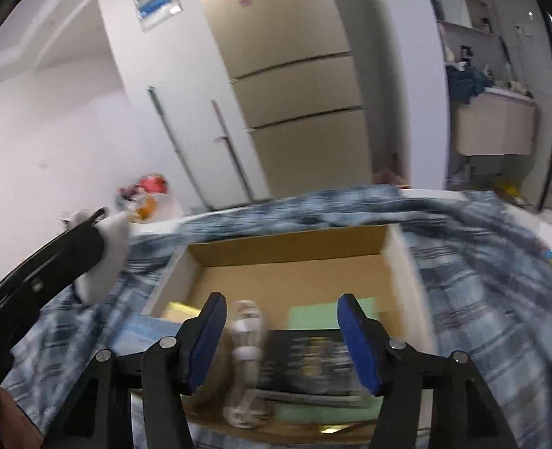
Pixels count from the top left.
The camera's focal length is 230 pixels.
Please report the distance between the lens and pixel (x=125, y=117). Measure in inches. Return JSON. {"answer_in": 97.1}
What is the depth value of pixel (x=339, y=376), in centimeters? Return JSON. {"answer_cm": 10.5}
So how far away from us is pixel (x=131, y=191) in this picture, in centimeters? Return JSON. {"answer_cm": 253.8}
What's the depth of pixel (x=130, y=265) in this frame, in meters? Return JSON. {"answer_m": 0.313}
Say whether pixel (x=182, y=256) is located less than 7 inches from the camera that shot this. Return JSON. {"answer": false}
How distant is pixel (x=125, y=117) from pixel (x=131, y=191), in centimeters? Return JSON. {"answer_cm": 108.3}
